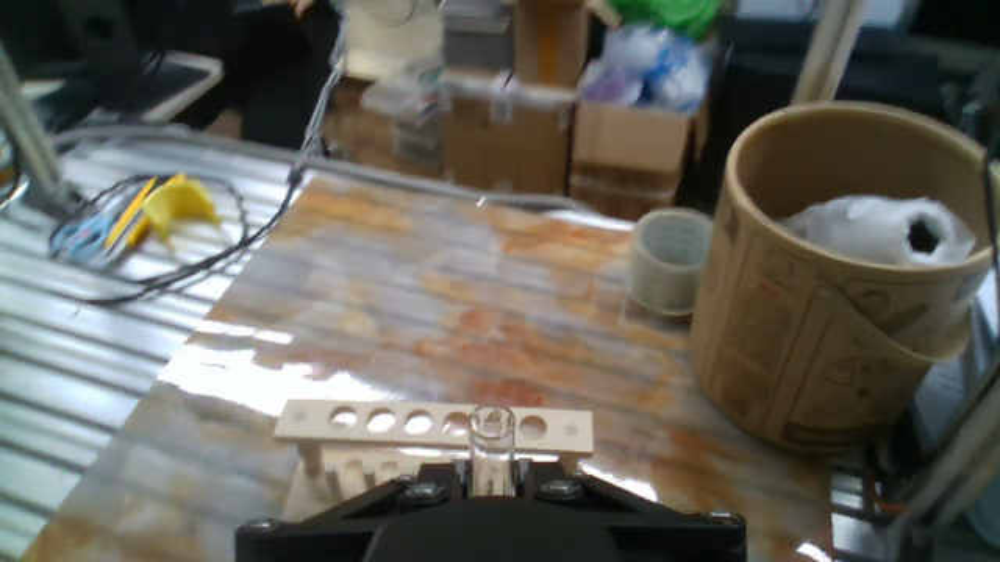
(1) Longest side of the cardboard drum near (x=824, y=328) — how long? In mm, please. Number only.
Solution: 292
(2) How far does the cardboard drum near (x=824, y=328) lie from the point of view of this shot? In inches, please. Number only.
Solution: 20.0
